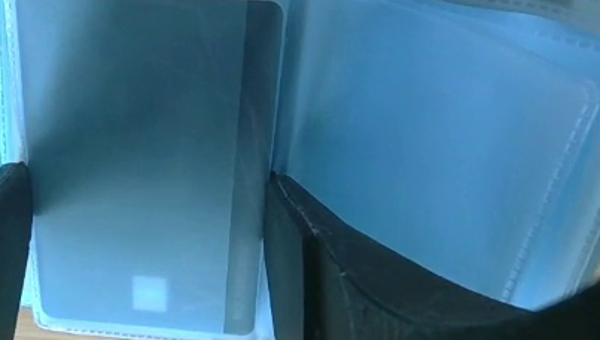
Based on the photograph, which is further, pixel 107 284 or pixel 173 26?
pixel 107 284

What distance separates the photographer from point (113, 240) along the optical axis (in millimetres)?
146

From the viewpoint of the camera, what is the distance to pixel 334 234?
105 millimetres

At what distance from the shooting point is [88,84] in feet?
0.417

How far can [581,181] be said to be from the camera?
15.2 cm

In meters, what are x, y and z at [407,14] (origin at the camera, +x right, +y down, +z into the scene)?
(0.021, -0.032, 0.134)

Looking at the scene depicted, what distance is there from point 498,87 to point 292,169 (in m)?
0.046

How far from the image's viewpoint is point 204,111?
13.2 centimetres

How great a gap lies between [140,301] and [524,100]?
0.098 meters

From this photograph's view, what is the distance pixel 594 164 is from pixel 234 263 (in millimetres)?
81

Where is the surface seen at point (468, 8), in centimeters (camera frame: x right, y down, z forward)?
(3.3, -3.3, 13.4)

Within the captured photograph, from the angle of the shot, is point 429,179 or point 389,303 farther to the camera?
point 429,179

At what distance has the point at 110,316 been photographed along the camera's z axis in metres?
0.158

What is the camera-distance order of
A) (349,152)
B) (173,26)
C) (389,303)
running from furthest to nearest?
(349,152) → (173,26) → (389,303)

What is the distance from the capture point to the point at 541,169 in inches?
5.83

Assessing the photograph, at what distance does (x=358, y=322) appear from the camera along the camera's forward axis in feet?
0.248

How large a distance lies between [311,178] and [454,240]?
3.3 centimetres

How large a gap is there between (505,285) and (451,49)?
0.178 ft

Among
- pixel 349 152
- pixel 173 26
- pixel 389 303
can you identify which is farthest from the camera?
pixel 349 152

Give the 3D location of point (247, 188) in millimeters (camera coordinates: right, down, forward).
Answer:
(-12, 4, 143)

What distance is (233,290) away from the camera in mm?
157

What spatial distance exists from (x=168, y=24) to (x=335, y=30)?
0.035 meters

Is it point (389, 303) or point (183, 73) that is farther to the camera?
point (183, 73)
